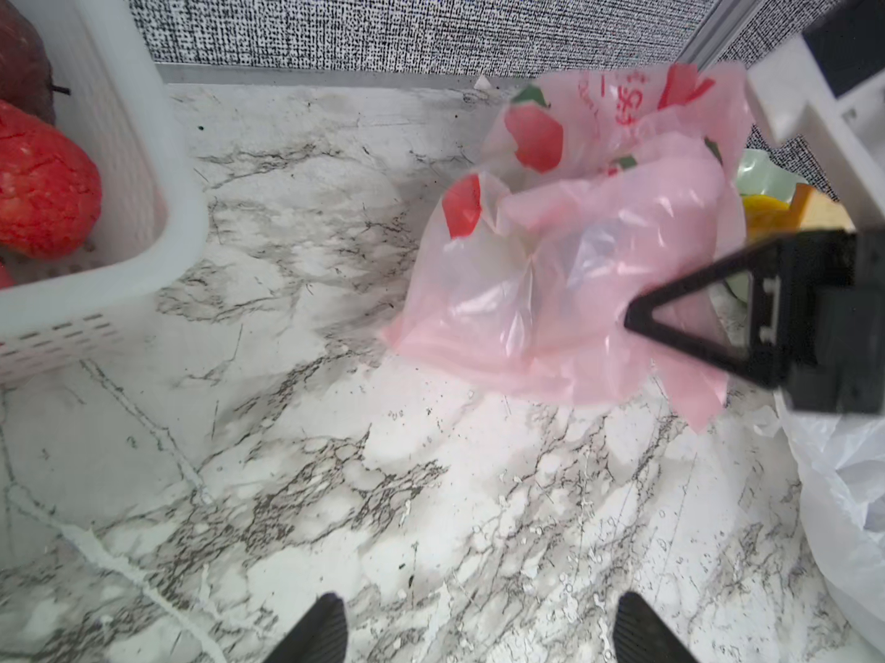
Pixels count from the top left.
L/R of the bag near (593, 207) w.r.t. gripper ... right
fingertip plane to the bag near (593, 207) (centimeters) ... 15.4
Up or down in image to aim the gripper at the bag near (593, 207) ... up
